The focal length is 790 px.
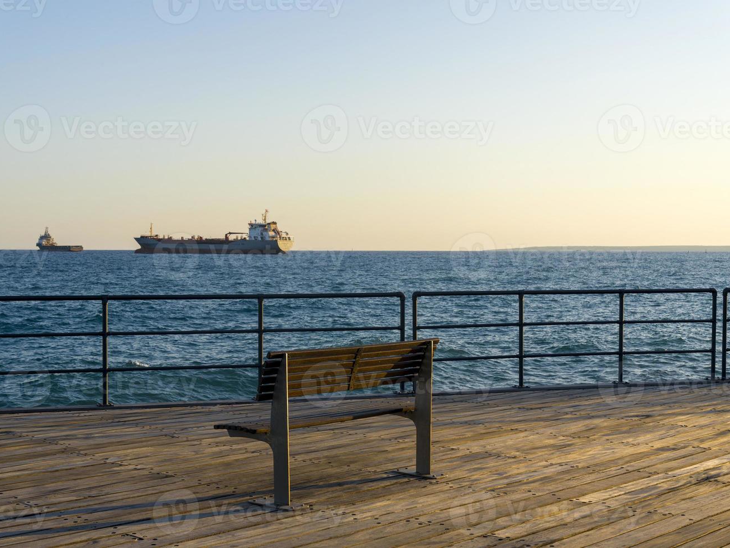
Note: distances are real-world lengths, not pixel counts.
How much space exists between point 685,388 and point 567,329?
24151mm

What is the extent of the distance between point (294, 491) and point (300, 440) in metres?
1.22

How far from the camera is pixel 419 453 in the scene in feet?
14.9

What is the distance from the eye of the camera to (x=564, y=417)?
6290 millimetres

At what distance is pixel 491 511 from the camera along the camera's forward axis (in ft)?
12.7

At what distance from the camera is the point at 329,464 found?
478 centimetres

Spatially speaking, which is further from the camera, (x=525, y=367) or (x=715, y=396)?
(x=525, y=367)

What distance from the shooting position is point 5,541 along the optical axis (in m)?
3.40

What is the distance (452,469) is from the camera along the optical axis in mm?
4677

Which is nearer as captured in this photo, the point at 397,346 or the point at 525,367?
the point at 397,346

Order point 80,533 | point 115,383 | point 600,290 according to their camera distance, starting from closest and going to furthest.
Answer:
1. point 80,533
2. point 600,290
3. point 115,383

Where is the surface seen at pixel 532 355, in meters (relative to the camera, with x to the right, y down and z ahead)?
(1.61, 0.78, 7.66)

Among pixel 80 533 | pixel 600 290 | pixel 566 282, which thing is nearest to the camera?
pixel 80 533

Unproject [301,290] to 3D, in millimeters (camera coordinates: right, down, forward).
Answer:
(-4473, 1172, 56299)

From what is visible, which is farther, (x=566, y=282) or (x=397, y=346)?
(x=566, y=282)

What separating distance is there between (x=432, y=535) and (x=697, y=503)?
145 centimetres

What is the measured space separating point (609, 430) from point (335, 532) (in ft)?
9.74

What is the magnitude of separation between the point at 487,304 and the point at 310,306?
979 cm

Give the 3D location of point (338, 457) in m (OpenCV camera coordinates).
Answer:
(-0.16, 1.15, 4.97)

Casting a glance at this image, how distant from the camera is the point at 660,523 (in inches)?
145

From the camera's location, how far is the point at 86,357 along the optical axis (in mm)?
23880

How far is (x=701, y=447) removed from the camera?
5.28m

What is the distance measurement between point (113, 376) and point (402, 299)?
14958mm
